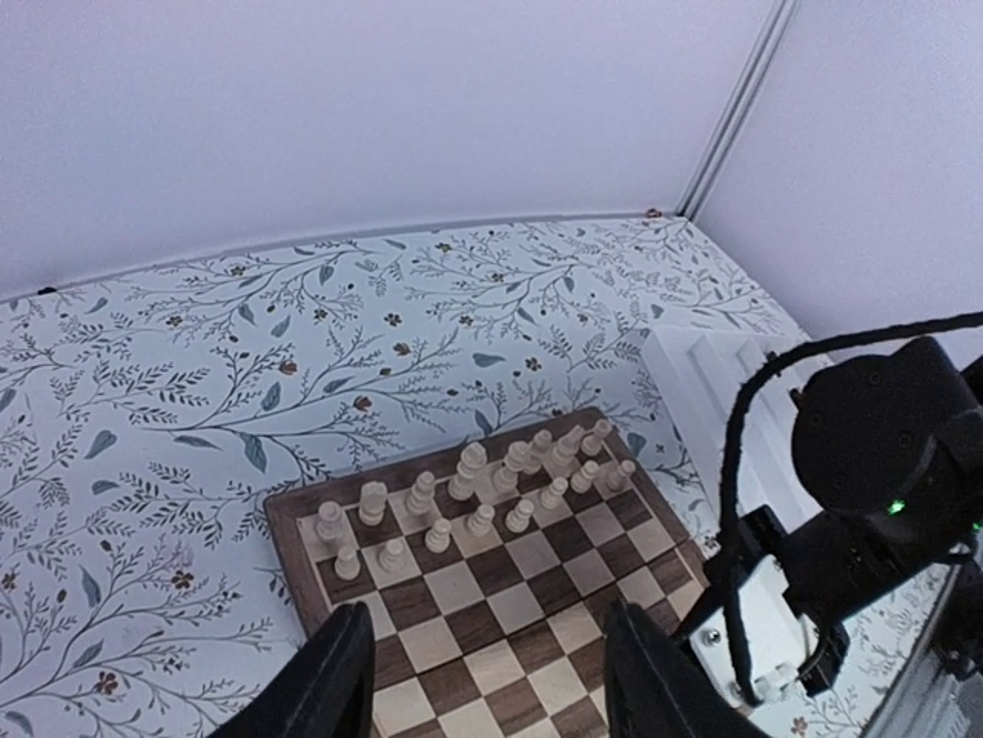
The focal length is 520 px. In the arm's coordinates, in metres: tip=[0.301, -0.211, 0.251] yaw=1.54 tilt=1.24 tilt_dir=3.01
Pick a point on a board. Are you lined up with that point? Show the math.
Board: pixel (489, 644)
Spot straight below the gripper: (387, 721)
Offset right in the image ≈ 0.059 m
Offset up in the image ≈ 0.053 m
Image right, in the arm's axes = (cos(yaw), sin(yaw)) = (cos(1.54), sin(1.54)) = (0.031, 1.000)
Image up, in the arm's axes = (-sin(yaw), cos(yaw)) = (-1.000, 0.031)
Move = offset right * image right + offset up * image up = 0.059 * (0.031, 1.000) + 0.053 * (-1.000, 0.031) = (-0.051, 0.061) m
Goal = tip + move = (0.301, -0.211) + (-0.051, 0.061) = (0.250, -0.150) m
Distance to move = sqrt((-0.051)^2 + 0.061^2) = 0.080 m
Lined up (within 0.02 m)? 0.080 >= 0.02, so no
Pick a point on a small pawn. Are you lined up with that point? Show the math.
Small pawn: pixel (516, 521)
Spot straight below the gripper: (387, 721)
Offset right in the image ≈ 0.076 m
Offset up in the image ≈ 0.138 m
Image right, in the arm's axes = (cos(yaw), sin(yaw)) = (cos(1.54), sin(1.54)) = (0.031, 1.000)
Image up, in the arm's axes = (-sin(yaw), cos(yaw)) = (-1.000, 0.031)
Move = offset right * image right + offset up * image up = 0.076 * (0.031, 1.000) + 0.138 * (-1.000, 0.031) = (-0.136, 0.080) m
Goal = tip + move = (0.301, -0.211) + (-0.136, 0.080) = (0.165, -0.131) m
Distance to move = sqrt((-0.136)^2 + 0.080^2) = 0.158 m
Lined up (within 0.02 m)? 0.158 >= 0.02, so no
